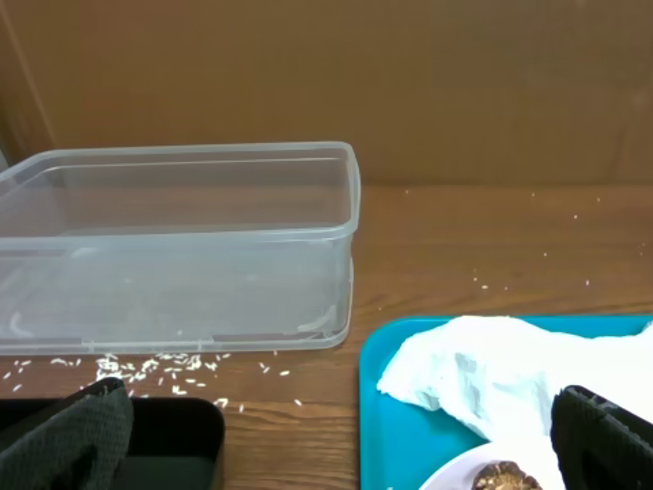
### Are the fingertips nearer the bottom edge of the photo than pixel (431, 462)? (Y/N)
N.

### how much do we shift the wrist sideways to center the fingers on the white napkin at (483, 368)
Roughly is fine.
From here, 8cm to the right.

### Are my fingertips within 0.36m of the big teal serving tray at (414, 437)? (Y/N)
Y

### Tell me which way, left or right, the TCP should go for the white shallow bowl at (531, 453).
Going by the photo, right.

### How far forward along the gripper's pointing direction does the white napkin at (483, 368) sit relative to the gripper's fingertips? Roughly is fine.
Approximately 13cm.

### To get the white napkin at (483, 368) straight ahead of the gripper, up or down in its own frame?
It's down.

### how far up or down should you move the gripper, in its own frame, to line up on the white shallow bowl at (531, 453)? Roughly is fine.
You'd move 13cm down.

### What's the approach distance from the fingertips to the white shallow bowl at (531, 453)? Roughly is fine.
I'd say 9cm.

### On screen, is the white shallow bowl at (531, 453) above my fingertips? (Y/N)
N.

